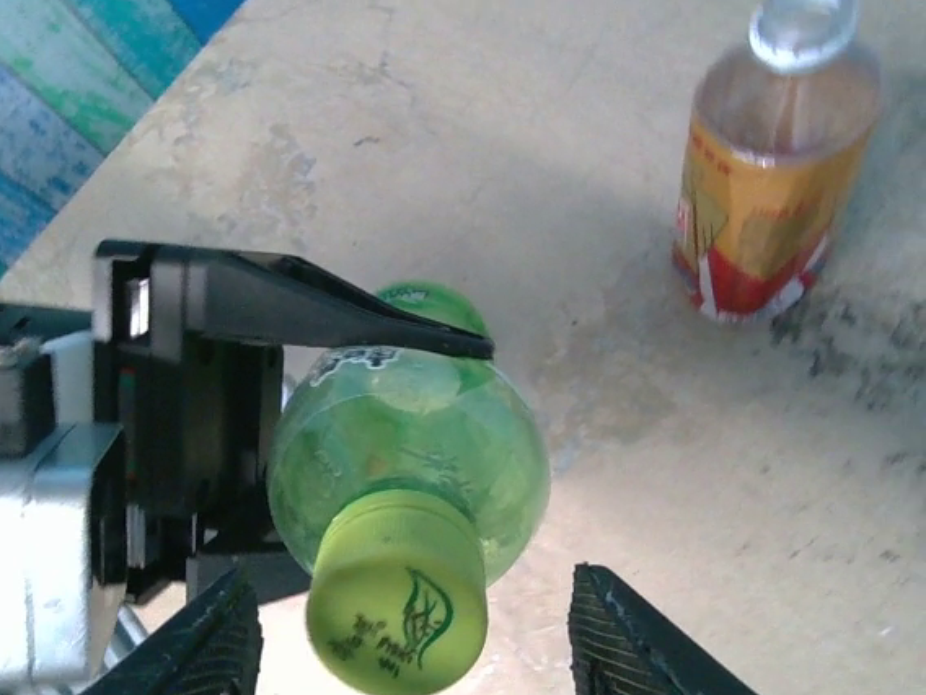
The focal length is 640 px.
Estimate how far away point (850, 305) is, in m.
0.337
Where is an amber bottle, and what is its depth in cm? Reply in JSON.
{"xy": [763, 175], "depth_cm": 24.2}
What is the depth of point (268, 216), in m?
0.516
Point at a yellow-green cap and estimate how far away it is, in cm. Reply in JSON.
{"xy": [396, 607], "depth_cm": 9.9}
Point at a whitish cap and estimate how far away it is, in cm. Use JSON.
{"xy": [801, 28], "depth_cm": 21.0}
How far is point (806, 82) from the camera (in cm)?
22.1
